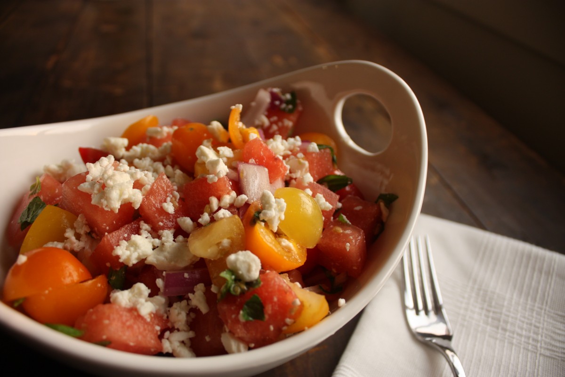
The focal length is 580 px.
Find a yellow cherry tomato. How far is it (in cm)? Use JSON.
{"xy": [271, 244], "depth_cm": 25.2}
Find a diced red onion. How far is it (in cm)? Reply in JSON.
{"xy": [184, 281], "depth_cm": 25.4}
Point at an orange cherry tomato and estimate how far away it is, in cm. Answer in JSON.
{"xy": [67, 302], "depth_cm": 23.8}
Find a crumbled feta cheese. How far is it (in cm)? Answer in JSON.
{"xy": [139, 300], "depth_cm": 24.0}
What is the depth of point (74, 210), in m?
0.277
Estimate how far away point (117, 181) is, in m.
0.257
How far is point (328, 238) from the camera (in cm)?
27.7
